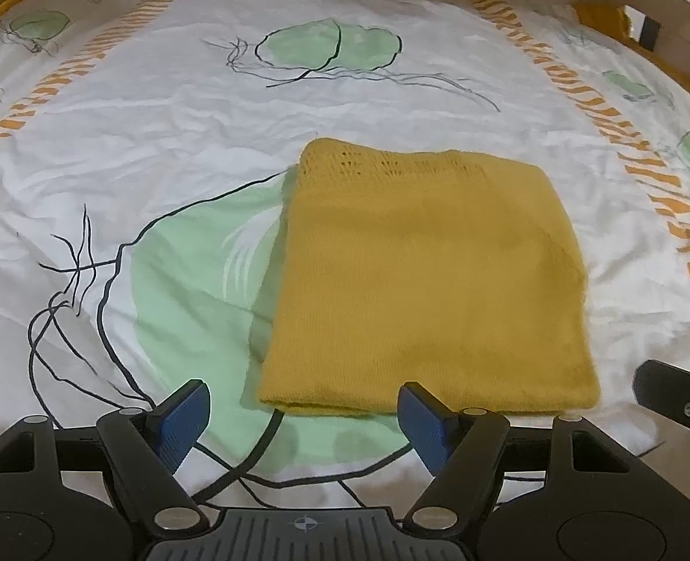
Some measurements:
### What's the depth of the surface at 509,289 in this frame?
25.9 centimeters or so.

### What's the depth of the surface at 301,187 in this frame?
30.9 centimeters or so.

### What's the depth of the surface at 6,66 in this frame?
53.5 centimeters or so.

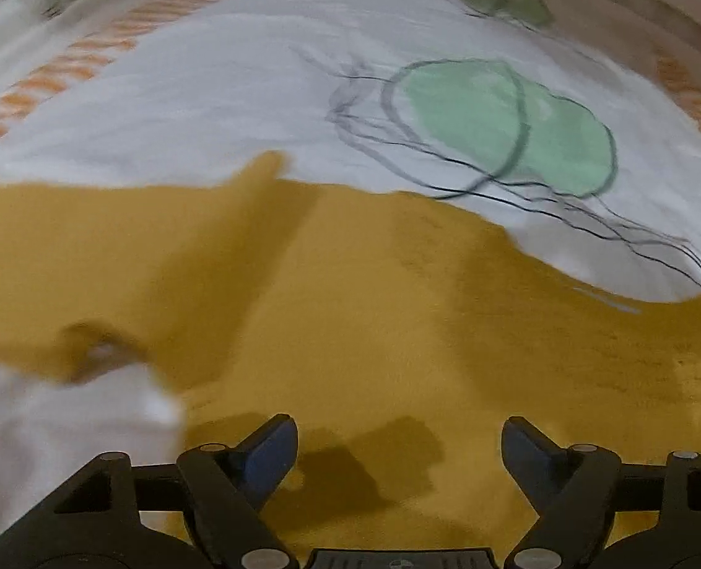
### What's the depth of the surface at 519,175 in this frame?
33.1 centimeters or so.

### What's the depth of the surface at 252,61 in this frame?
38.9 centimeters or so.

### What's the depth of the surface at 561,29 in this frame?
70.0 centimeters or so.

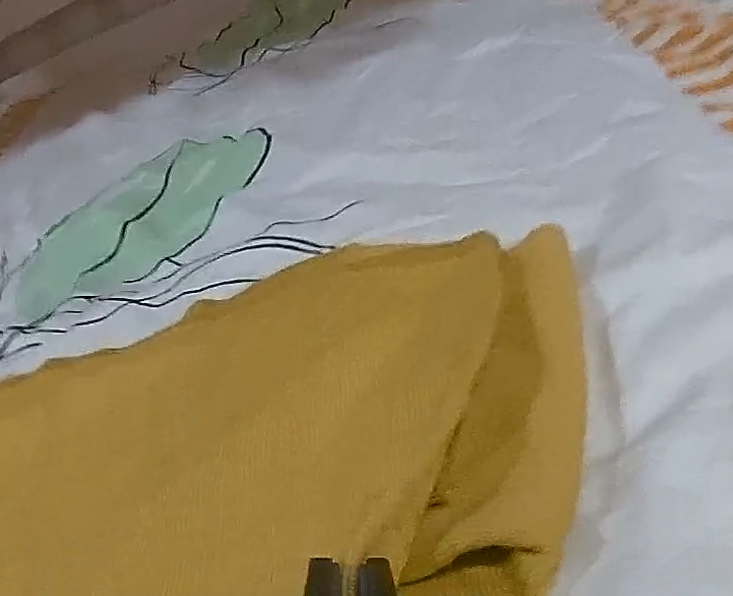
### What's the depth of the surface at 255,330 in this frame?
28.0 centimeters or so.

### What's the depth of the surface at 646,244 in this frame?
25.5 centimeters or so.

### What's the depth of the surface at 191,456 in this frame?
22.7 centimeters or so.

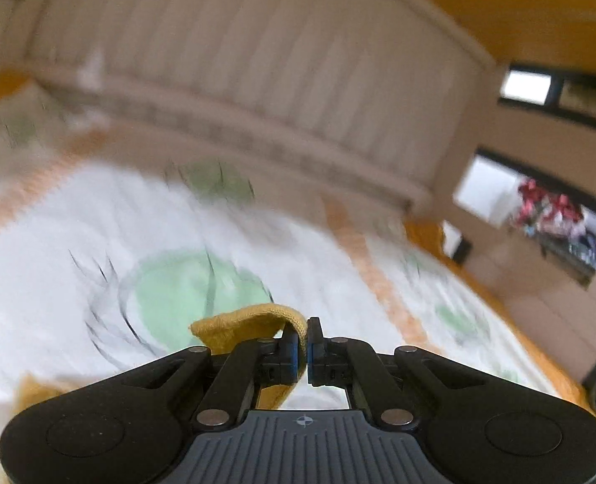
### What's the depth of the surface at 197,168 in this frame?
90.9 centimeters or so.

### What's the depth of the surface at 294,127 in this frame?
111.2 centimeters or so.

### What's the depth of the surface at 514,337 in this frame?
65.4 centimeters or so.

